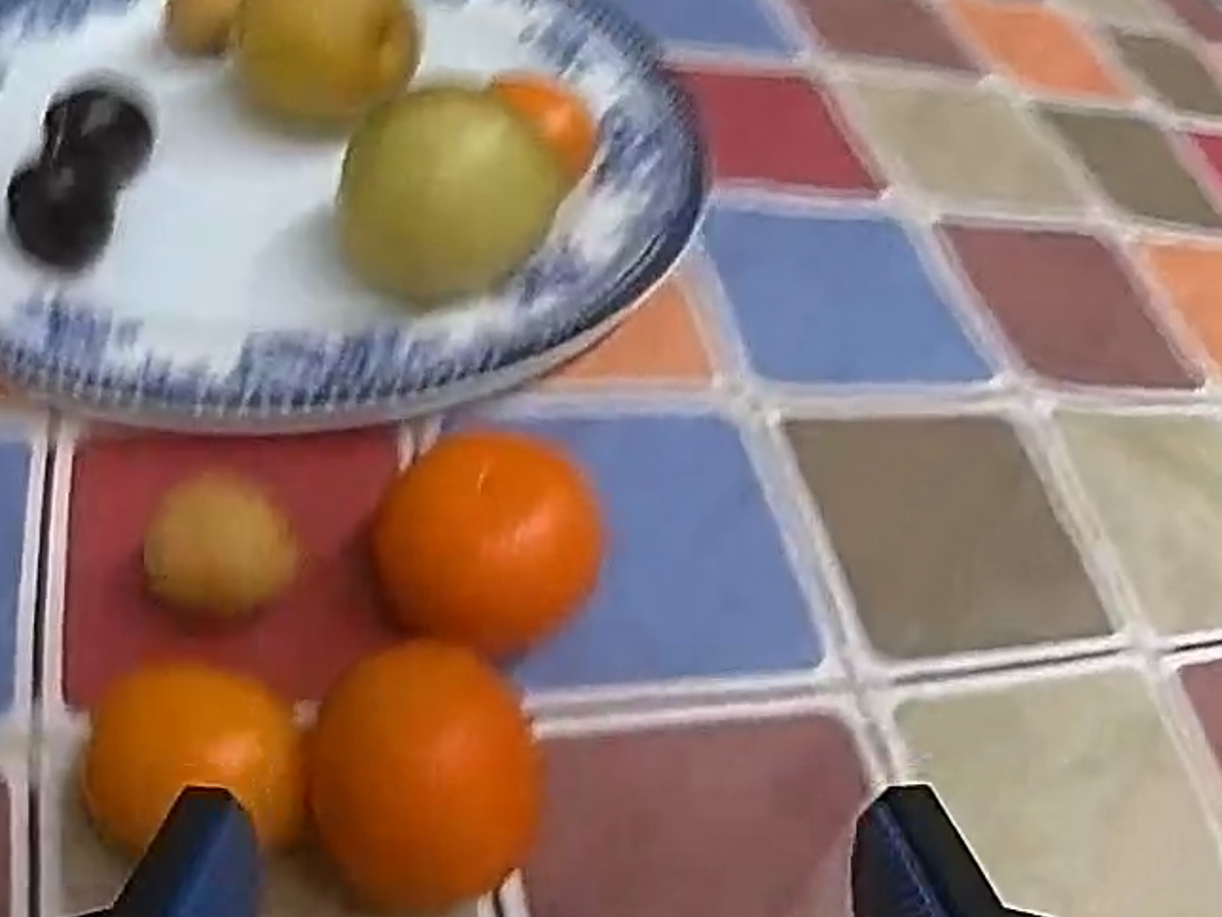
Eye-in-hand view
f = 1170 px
Comparing the small orange located at (417, 749) and the small yellow fruit located at (216, 552), the physically smaller object is the small yellow fruit.
the plate located at (228, 313) is the destination; in depth from the camera, the tangerine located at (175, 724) goes farther
To reach the plate located at (228, 313), the green pear-like fruit located at (448, 184) would have to move horizontally in the image, toward the left.
